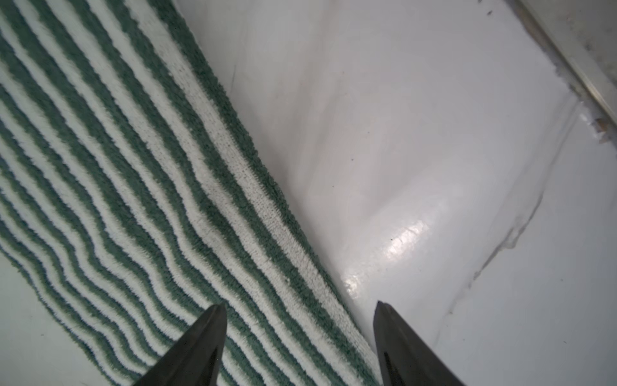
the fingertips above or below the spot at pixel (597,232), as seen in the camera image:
below
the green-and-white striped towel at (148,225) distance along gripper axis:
4.8 centimetres
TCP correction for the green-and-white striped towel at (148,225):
left by 9.7 centimetres, then up by 1.1 centimetres
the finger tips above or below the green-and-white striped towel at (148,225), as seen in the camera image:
below
